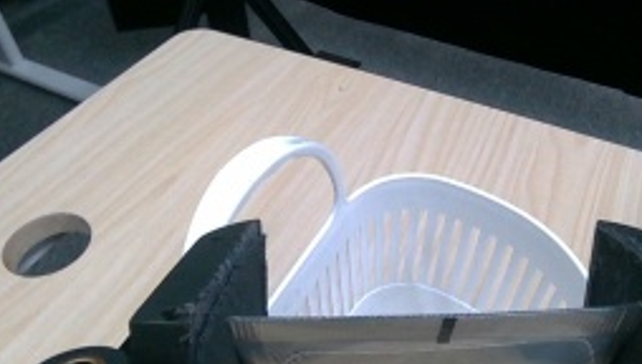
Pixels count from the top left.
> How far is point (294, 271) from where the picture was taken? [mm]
193 mm.
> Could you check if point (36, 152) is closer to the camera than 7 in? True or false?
False.
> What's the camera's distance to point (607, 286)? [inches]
3.5 in.
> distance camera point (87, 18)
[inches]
76.7 in.
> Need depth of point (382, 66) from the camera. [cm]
161.0 cm.
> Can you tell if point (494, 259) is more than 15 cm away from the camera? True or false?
True.
